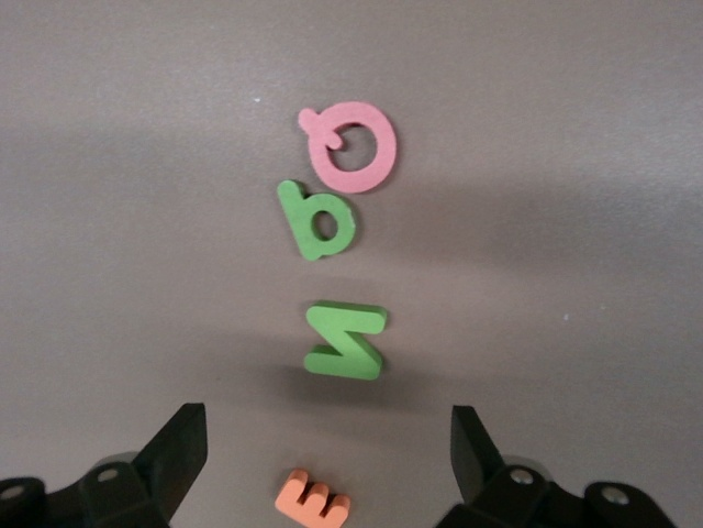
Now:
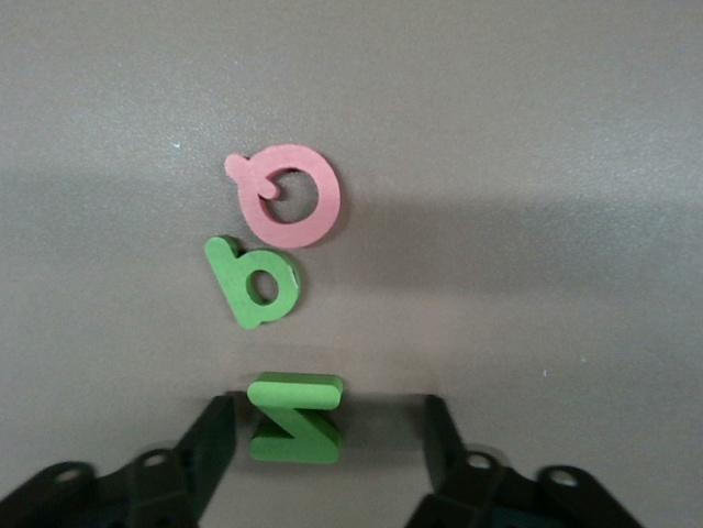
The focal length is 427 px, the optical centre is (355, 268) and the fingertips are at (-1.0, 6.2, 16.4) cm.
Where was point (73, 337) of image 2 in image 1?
[162, 260]
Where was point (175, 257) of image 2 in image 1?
[250, 197]
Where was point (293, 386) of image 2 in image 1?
[345, 312]
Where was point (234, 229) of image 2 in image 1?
[302, 174]
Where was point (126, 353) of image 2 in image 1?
[206, 277]
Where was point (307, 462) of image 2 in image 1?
[351, 379]
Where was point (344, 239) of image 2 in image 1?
[396, 187]
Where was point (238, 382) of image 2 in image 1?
[299, 306]
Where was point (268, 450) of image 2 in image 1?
[320, 364]
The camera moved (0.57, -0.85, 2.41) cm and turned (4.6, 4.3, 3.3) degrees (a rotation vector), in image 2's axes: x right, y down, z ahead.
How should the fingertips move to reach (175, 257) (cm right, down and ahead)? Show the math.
Same point in image 1: (250, 197)
Lens distortion: small
With the camera's turn undone = (250, 197) rotated by (-4.6, -4.3, -3.3) degrees = (213, 238)
Shift in x = 213 - 175 = 38 px
Pixels from centre = 213 - 355 = -142 px
Depth = (focal length × move right - pixels from centre × move ahead) / shift = (427 × 0.57 - (-142) × 2.41) / 38 = (243.39 - (-342.22)) / 38 = 585.61 / 38 = 15.4 cm
Right of the camera = (x - centre x) × depth / focal length = (175 - 355) × 15.4 / 427 = -6.5 cm
Down from the camera = (y - centre y) × depth / focal length = (257 - 268) × 15.4 / 427 = -0.4 cm
Offset = (right, down, depth) - fingertips = (-6.5, -0.4, 15.4) - (-1.0, 6.2, 16.4) = (-5.5, -6.6, -1.0) cm
Would closing now pinch that exact spot? no
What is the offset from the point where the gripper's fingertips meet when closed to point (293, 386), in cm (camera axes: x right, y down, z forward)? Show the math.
Same point in image 1: (345, 312)
Lens distortion: small
With the camera's turn undone = (345, 312) rotated by (-4.6, -4.3, -3.3) degrees = (316, 349)
Shift in y = 349 - 386 = -37 px
Pixels from centre = 349 - 268 = 81 px
Depth = (focal length × move down - pixels from centre × move ahead) / shift = (427 × (-0.85) - 81 × 2.41) / (-37) = (-362.95 - 195.21) / (-37) = -558.16 / (-37) = 15.1 cm
Right of the camera = (x - centre x) × depth / focal length = (293 - 355) × 15.1 / 427 = -2.2 cm
Down from the camera = (y - centre y) × depth / focal length = (386 - 268) × 15.1 / 427 = 4.2 cm
Offset = (right, down, depth) - fingertips = (-2.2, 4.2, 15.1) - (-1.0, 6.2, 16.4) = (-1.2, -2.0, -1.3) cm
Would closing now pinch that exact spot? no
